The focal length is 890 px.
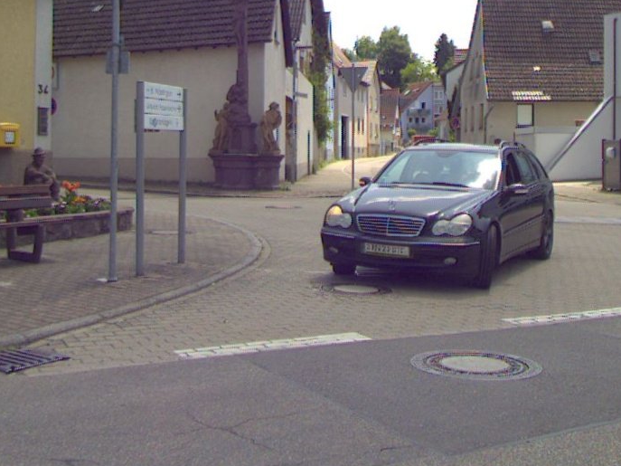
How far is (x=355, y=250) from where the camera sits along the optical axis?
880cm

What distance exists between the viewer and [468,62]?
162ft

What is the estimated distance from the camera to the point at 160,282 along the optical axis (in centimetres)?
805

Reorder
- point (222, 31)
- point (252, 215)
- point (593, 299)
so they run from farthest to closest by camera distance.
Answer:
point (222, 31), point (252, 215), point (593, 299)

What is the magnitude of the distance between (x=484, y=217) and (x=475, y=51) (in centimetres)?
4073

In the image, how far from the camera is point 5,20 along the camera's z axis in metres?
16.3

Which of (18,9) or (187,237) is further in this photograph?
(18,9)

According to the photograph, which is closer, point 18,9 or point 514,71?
point 18,9

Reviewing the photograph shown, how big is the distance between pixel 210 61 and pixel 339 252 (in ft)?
57.9

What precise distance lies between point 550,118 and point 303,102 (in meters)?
10.6

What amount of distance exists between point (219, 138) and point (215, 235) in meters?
13.6

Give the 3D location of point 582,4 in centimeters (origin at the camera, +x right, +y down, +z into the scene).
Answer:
(1463, -1179, 4752)

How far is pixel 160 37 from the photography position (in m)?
26.0

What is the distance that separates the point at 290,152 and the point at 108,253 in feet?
85.5

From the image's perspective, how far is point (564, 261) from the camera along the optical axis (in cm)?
1054

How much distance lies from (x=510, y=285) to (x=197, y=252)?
3.43 meters

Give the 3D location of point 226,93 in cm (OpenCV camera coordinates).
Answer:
(-234, -371, 2428)

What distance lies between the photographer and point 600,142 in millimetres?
29467

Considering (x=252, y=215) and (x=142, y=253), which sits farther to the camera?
(x=252, y=215)

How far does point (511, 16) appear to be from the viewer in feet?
154

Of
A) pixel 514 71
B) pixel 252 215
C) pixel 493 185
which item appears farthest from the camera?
pixel 514 71

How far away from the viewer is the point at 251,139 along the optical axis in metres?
24.5

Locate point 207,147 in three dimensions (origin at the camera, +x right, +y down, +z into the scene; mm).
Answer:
(-2917, -2339, 24879)
